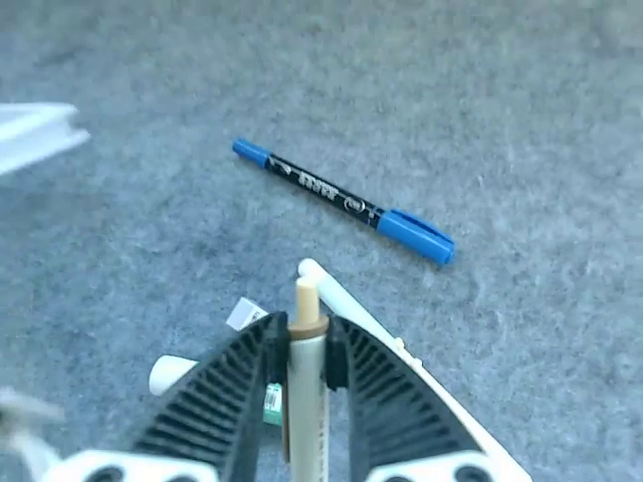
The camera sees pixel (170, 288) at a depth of 24.8 centimeters.
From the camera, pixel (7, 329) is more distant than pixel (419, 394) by 15.9 centimeters.
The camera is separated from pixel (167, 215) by 26.4 centimeters.
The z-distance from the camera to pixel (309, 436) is 12.5 centimeters.
